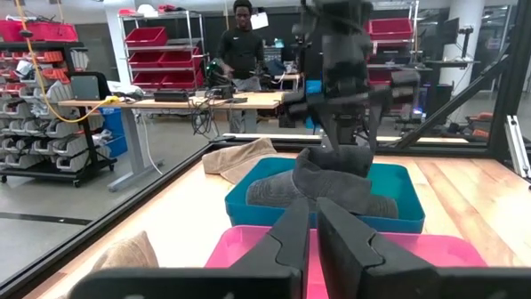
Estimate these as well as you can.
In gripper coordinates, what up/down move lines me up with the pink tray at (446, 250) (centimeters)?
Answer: Move the gripper 13.0 centimetres down.
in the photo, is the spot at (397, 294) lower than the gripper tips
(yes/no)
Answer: Yes.
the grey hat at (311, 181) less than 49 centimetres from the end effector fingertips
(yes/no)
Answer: yes
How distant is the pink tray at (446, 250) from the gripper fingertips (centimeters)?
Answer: 25.0 centimetres in a straight line.
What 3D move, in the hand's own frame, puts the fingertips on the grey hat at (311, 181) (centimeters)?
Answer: The gripper should go 2.2 centimetres right, 10.0 centimetres down and 25.8 centimetres forward.
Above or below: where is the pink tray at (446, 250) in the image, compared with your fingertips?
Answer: The pink tray at (446, 250) appears below the fingertips in the image.
